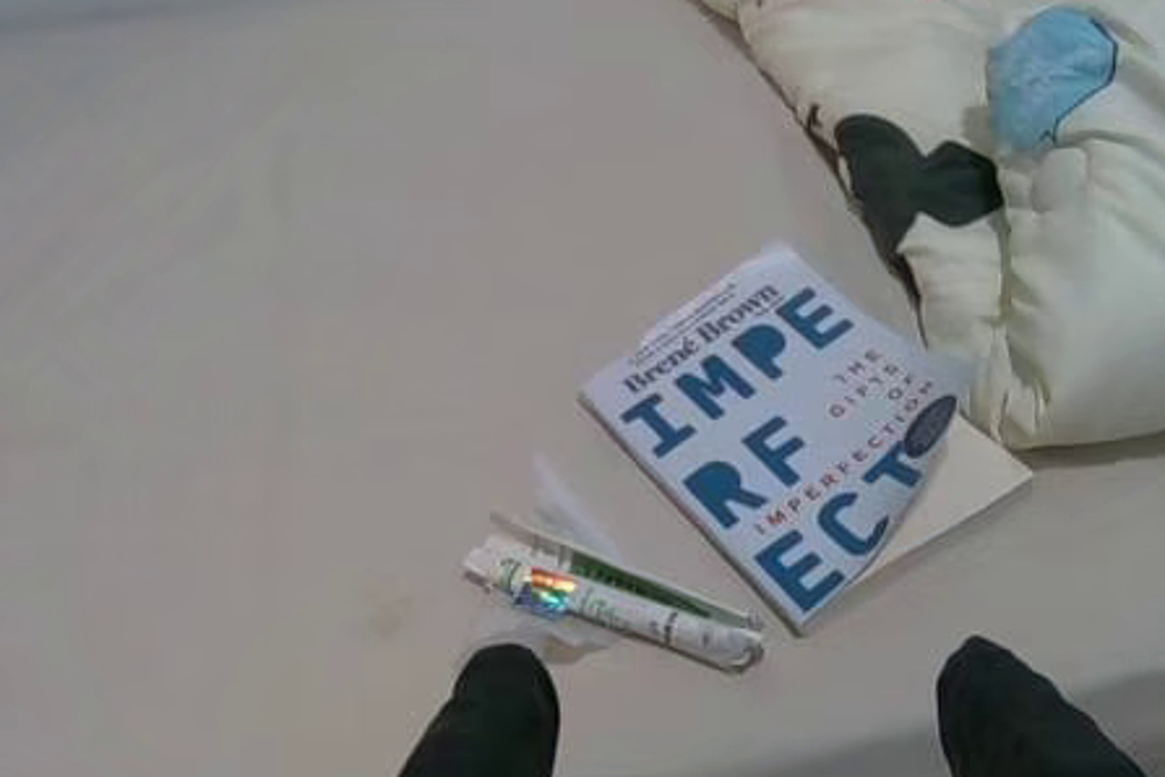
[request] Checking: how far is the book from my camera right now? Tell me briefly.
[reply] Looking through the camera, the book is about 51.8 cm away.
[request] How broad is the book? Tell me briefly.
[reply] Side to side, the width of the book is about 14.2 cm.
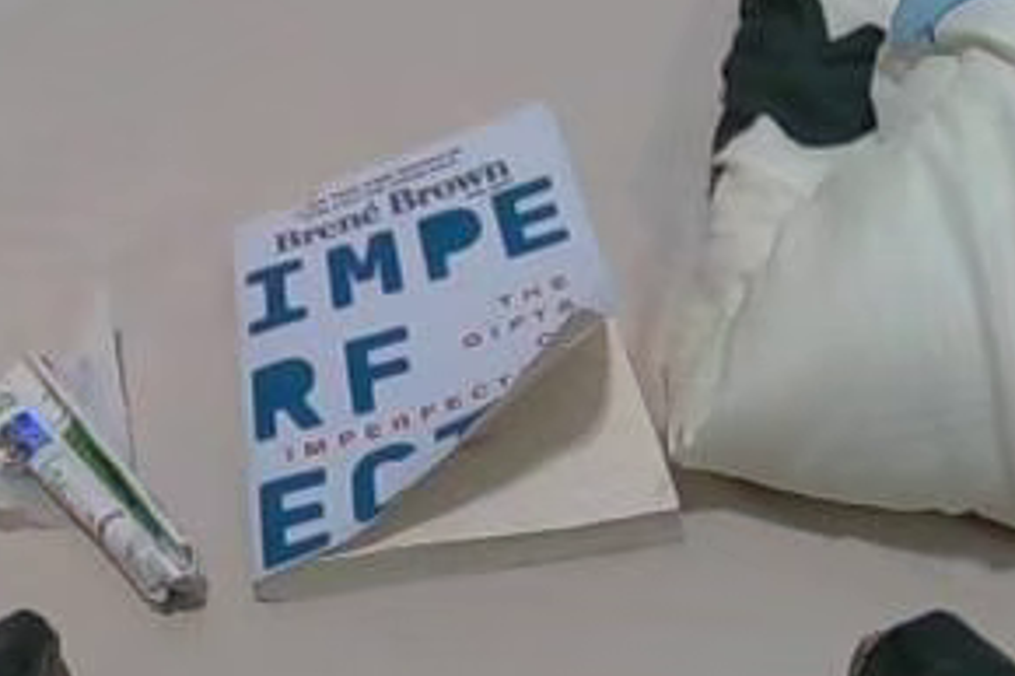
[request] Checking: how far is the book from my camera right now? Tell me briefly.
[reply] Looking through the camera, the book is about 47.6 cm away.
